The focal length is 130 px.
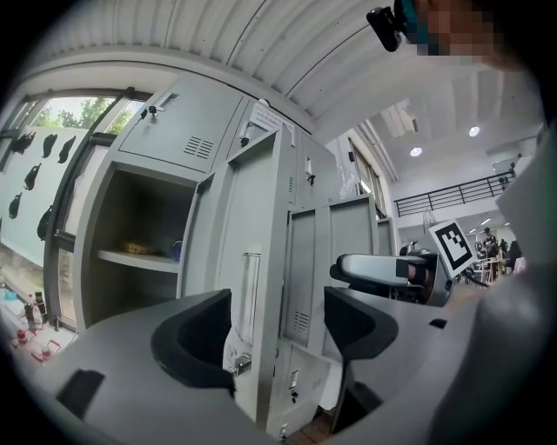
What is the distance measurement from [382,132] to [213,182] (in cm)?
562.0

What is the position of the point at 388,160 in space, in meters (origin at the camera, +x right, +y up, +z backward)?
(4.303, 2.433, -3.954)

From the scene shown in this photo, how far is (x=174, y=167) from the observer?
0.262 m

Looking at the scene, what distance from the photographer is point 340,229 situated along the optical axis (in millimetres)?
321

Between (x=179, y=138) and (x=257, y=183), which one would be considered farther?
(x=179, y=138)

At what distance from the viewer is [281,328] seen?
360mm

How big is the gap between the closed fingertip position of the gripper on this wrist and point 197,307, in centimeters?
7.7

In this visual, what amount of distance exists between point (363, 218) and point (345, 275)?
0.702 feet

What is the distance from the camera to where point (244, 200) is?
13.7 cm

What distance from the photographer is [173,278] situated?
471 millimetres

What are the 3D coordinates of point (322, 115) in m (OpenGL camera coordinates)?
(0.570, 1.385, -1.368)

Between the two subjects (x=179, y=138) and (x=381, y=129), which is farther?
(x=381, y=129)

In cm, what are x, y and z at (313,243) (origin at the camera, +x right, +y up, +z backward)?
(10.2, -6.1, -36.6)

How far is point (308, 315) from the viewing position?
0.314 m

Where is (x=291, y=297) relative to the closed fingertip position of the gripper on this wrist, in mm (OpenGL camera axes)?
(32, -179, -263)

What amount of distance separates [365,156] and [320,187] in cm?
489.1

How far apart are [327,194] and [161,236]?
0.772 meters

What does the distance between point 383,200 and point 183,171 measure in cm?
613.5

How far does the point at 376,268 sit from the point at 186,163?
1.393 feet

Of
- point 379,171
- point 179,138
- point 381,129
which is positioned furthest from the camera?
point 379,171

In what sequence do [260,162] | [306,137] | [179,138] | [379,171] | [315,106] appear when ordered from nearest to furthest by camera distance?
[260,162]
[179,138]
[306,137]
[315,106]
[379,171]

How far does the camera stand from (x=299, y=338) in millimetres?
308

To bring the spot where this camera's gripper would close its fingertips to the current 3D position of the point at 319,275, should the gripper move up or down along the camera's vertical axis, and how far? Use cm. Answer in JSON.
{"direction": "down", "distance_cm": 8.7}

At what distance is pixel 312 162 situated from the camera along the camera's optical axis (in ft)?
1.930

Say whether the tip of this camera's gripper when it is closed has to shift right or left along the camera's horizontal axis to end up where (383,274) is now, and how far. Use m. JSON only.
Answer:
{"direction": "right", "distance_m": 0.102}

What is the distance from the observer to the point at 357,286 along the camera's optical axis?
0.173 meters

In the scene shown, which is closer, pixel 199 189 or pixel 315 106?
pixel 199 189
